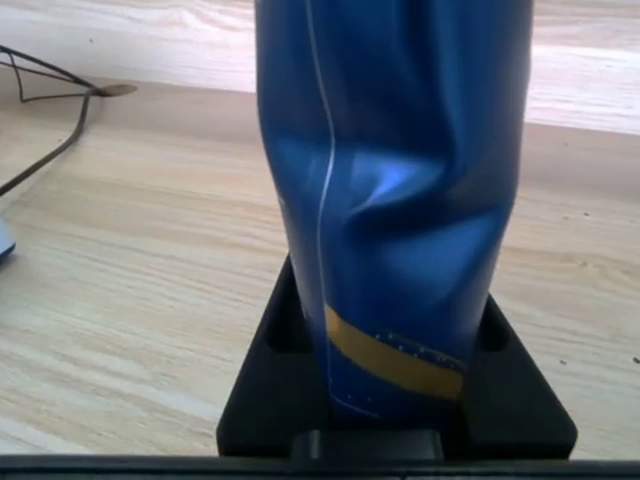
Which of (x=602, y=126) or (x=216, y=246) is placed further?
(x=602, y=126)

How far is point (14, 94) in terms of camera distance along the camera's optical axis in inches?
21.01

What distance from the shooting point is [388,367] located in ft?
0.206

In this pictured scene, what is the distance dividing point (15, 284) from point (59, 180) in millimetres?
131

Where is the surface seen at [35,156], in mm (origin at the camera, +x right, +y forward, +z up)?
(-257, 404, 75)

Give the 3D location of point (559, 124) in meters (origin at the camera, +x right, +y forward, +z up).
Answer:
(0.226, 0.399, 0.109)

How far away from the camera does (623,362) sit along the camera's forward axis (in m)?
0.197

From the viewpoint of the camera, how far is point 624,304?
0.736 ft

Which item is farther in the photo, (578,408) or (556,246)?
(556,246)

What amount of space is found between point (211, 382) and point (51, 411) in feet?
0.220

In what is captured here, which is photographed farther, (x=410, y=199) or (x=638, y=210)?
(x=638, y=210)

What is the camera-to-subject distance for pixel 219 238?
28.6 centimetres

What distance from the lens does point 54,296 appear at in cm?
24.8

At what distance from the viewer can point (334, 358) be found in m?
0.066

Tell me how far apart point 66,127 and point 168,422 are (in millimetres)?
389

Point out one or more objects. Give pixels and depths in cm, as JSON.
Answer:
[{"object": "blue tube", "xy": [396, 187], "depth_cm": 5.1}]

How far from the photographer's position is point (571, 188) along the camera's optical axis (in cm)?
31.6

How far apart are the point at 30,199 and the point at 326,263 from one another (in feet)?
1.173
